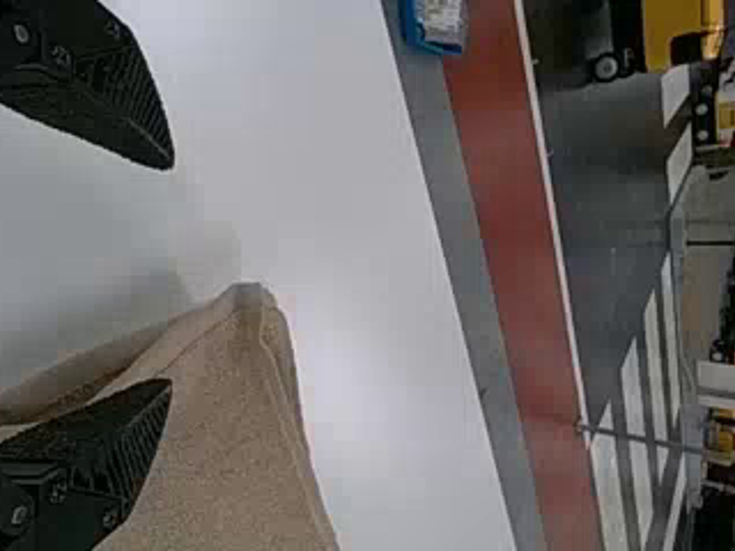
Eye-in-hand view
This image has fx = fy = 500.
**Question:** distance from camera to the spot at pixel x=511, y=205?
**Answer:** 98.9 inches

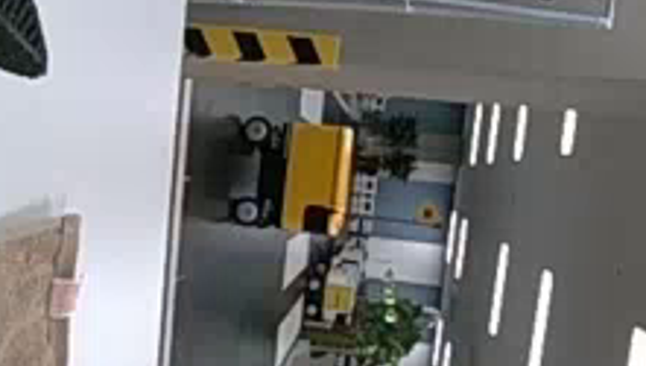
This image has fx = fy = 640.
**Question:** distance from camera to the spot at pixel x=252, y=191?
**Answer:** 194.3 inches

